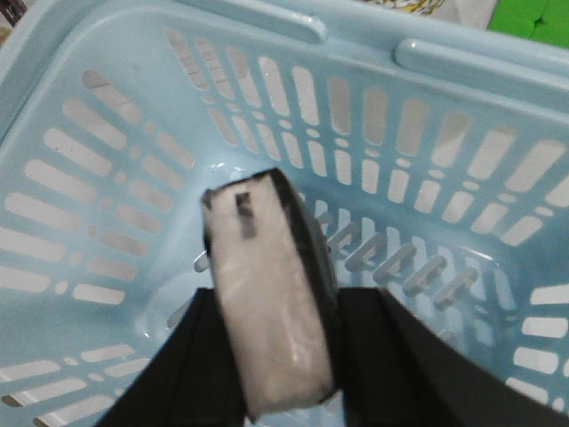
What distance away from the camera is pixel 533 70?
160mm

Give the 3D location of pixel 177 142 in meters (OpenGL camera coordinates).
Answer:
(-0.076, 0.044, -0.318)

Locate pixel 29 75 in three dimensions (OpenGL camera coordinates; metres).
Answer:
(-0.117, 0.060, -0.206)

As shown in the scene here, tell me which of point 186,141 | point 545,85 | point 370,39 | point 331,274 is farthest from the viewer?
point 186,141

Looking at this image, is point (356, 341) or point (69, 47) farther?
point (69, 47)

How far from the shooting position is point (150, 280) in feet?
1.118

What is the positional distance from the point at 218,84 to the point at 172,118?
5.2 cm

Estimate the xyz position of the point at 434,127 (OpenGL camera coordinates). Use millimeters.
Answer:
(72, 36, -208)

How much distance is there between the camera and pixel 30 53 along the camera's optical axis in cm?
20.2

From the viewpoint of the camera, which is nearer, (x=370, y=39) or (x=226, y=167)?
(x=370, y=39)

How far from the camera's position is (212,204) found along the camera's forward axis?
0.106m

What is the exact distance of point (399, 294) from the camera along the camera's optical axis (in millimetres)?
305

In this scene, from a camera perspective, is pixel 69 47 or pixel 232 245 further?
pixel 69 47

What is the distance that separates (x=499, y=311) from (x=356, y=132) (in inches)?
6.12

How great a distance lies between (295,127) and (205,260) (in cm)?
13.4

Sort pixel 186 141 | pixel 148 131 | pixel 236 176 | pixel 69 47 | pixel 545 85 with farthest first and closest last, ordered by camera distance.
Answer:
pixel 236 176, pixel 186 141, pixel 148 131, pixel 69 47, pixel 545 85

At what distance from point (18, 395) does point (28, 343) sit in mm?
36

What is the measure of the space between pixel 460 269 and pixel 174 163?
0.218 meters

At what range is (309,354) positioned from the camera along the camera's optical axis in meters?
0.089

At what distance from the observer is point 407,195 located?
0.289 metres

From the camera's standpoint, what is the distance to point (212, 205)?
10.6cm

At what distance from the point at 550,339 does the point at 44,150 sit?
282 millimetres

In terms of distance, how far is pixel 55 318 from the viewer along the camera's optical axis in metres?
0.264
